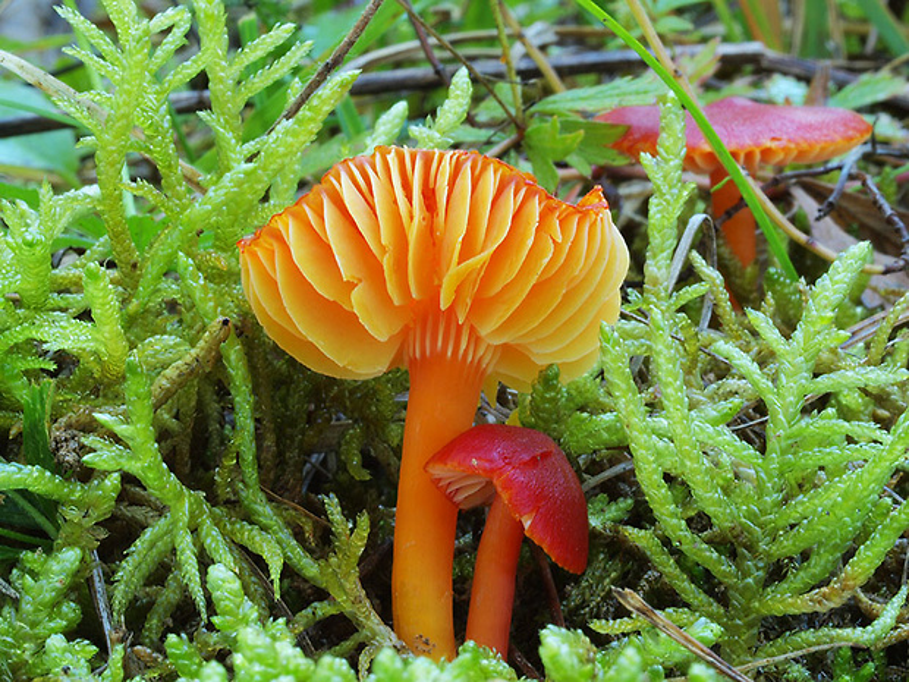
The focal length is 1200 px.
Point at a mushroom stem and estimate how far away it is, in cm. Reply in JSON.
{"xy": [430, 505], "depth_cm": 9.7}
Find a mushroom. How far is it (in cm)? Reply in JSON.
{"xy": [433, 314], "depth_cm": 9.7}
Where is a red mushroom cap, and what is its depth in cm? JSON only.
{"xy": [749, 132], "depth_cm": 13.2}
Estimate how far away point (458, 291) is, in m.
0.094
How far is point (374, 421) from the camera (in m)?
0.109
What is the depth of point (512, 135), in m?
0.146
